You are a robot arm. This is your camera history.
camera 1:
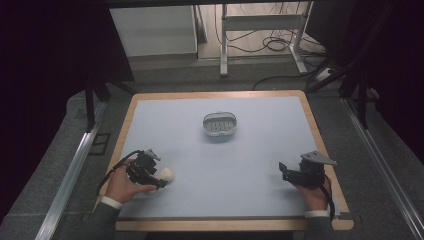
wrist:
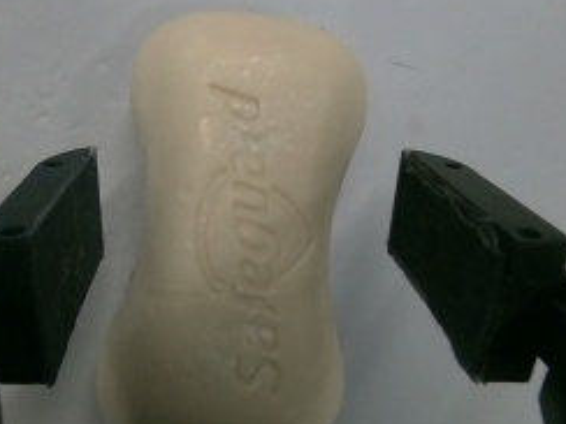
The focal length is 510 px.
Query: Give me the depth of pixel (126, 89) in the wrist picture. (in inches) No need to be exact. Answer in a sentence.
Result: It's 5 inches away.
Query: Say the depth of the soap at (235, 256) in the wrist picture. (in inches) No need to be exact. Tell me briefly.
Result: 4 inches.
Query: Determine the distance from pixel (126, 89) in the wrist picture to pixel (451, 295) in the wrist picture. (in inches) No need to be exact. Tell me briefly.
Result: Approximately 3 inches.
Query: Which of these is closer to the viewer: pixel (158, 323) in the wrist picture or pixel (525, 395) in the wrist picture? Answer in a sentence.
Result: That's pixel (158, 323) in the wrist picture.
